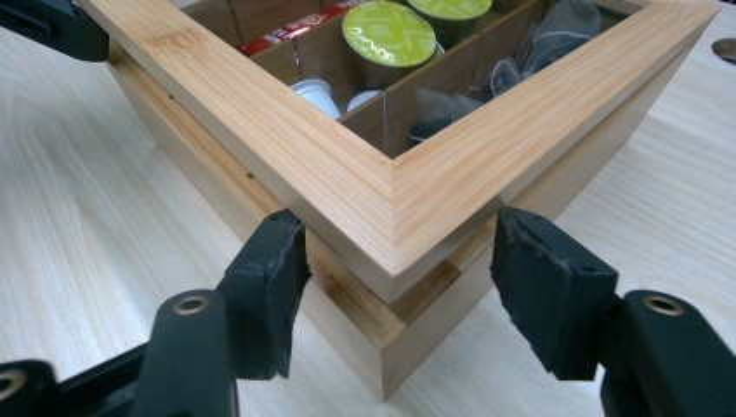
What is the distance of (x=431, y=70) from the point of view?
0.18m

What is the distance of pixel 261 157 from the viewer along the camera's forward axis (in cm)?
9.0

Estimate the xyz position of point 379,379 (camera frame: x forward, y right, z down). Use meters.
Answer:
(0.128, 0.004, 0.058)

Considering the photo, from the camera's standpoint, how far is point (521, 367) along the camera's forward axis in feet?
0.55

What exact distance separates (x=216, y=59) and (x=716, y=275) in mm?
250

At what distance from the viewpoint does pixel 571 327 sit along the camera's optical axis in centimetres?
6.9

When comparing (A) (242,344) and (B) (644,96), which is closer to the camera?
(A) (242,344)

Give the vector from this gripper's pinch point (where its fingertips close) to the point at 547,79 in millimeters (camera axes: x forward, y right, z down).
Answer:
(9, 50, -48)

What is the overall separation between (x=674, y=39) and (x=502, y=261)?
0.14 metres

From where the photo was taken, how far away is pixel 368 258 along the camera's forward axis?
0.07 m

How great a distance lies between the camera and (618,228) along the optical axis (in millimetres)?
209

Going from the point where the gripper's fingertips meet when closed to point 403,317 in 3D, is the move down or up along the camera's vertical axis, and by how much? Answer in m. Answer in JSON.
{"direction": "down", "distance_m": 0.021}

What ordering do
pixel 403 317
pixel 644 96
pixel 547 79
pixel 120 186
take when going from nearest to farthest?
1. pixel 403 317
2. pixel 547 79
3. pixel 644 96
4. pixel 120 186

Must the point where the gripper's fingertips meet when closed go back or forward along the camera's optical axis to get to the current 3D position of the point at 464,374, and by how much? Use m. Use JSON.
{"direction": "forward", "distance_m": 0.054}

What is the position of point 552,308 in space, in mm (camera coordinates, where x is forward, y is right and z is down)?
(72, 35, 19)

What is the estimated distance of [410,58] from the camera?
0.20 meters

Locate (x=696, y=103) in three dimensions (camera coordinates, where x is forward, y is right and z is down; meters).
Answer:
(0.270, 0.238, -0.075)

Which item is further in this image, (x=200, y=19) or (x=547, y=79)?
(x=200, y=19)

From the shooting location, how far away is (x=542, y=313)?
0.07m

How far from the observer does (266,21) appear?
25.7 centimetres

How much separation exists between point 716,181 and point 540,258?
0.23 m

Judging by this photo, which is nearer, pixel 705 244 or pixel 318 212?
pixel 318 212

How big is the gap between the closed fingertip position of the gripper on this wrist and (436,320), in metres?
0.03

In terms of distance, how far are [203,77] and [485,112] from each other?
0.274 feet

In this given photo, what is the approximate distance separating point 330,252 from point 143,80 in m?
0.15

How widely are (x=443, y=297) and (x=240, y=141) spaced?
0.07 m

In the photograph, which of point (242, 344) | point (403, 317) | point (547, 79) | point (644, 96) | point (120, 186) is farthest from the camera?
point (120, 186)
